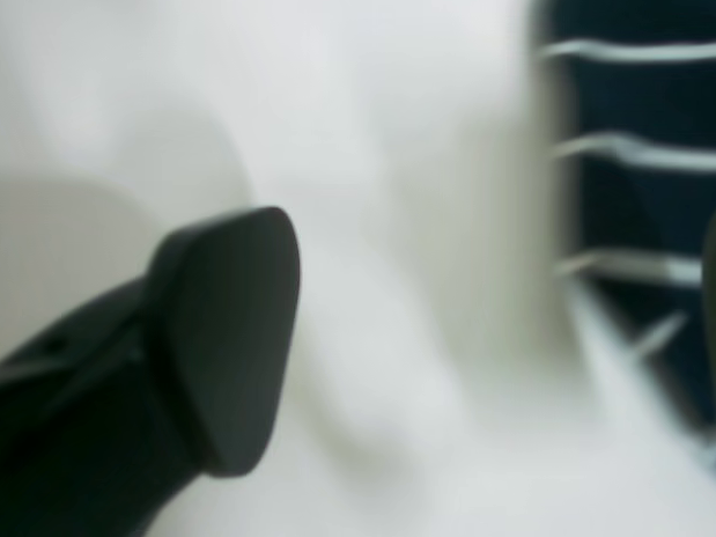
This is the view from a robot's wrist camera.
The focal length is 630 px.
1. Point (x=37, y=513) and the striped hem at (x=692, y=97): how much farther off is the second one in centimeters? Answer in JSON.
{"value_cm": 6.6}
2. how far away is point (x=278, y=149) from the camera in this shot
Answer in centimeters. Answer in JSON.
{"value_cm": 17.3}
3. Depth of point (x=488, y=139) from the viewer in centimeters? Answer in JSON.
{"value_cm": 16.8}
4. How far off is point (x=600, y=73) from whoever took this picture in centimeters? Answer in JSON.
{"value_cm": 15.4}
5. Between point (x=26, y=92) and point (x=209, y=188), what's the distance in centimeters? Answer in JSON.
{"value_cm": 5.2}
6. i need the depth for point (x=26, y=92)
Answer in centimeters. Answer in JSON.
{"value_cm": 18.3}
